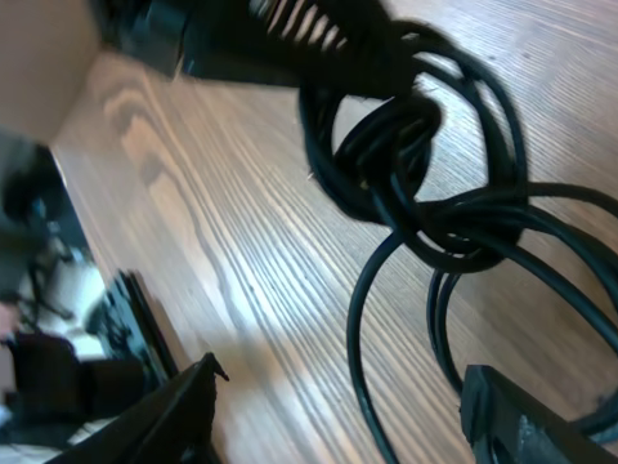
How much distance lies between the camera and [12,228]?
2.25 m

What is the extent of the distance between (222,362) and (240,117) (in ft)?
0.85

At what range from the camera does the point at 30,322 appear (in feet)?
7.96

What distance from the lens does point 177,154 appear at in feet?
1.74

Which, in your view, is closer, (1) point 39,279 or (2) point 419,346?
(2) point 419,346

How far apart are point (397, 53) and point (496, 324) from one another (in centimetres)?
19.6

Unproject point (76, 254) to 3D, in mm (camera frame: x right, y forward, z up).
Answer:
(-1177, 2227, -115)

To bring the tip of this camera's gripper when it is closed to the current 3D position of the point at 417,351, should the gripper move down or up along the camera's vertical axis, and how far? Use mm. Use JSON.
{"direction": "down", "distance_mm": 52}

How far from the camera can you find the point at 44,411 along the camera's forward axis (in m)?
0.34

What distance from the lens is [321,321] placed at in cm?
35.3

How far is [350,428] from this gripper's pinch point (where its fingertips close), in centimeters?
25.4

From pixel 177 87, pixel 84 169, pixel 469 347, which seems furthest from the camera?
pixel 84 169

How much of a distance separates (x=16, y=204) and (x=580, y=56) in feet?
7.79

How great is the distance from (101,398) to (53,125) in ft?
1.85

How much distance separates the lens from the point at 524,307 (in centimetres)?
25.7

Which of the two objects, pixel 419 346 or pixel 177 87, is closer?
pixel 419 346

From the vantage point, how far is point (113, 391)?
40.1 centimetres

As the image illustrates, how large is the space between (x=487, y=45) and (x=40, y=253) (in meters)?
2.66

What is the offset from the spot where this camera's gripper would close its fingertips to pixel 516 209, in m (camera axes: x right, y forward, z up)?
(0.072, 0.060, 0.043)

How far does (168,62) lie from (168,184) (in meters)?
0.41

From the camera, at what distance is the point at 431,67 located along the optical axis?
155 millimetres

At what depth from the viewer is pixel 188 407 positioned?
8.1 cm

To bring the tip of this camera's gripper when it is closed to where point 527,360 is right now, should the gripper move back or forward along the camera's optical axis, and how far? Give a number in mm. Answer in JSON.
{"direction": "forward", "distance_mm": 157}

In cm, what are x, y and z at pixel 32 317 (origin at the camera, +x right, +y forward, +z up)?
(-150.0, 240.2, -46.8)

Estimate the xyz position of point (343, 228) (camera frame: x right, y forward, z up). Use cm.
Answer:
(3.0, 35.7, 0.3)

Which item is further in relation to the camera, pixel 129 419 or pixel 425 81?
pixel 425 81

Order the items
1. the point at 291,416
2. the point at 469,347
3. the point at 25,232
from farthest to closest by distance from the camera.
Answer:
the point at 25,232 → the point at 291,416 → the point at 469,347
